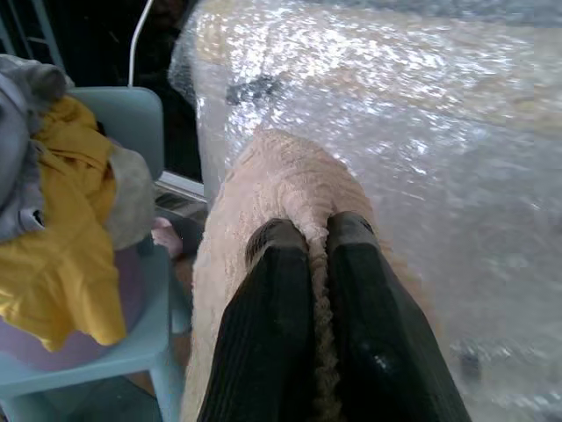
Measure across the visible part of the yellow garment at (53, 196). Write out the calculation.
True size ≈ 28.1 cm
Endpoints: (48, 113), (64, 340)
Size in the image = √((64 − 48)² + (340 − 113)²) = 228 px
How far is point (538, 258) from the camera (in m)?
0.251
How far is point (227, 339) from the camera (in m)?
0.058
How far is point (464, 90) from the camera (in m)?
0.232
